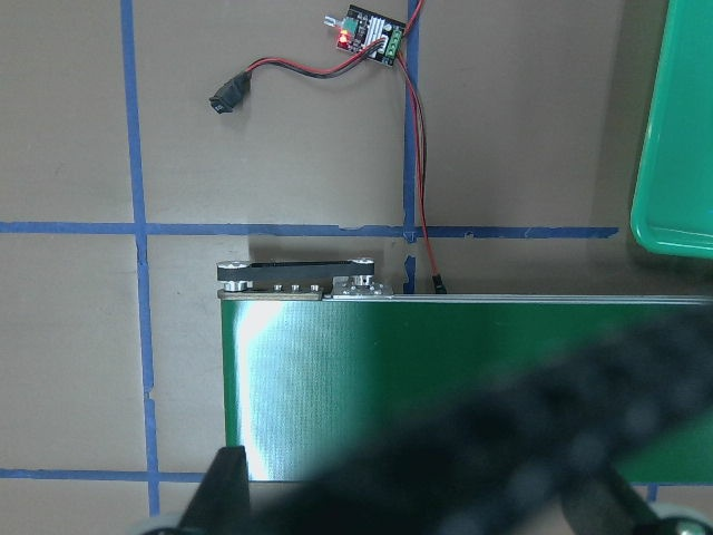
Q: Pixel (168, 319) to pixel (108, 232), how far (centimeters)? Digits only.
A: 9.3
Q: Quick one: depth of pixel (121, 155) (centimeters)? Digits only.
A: 44.9
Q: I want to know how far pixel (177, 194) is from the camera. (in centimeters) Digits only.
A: 45.4
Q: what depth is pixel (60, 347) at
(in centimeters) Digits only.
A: 47.7
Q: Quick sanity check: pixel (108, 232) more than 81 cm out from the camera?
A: nope
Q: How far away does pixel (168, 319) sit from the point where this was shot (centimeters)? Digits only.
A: 47.2
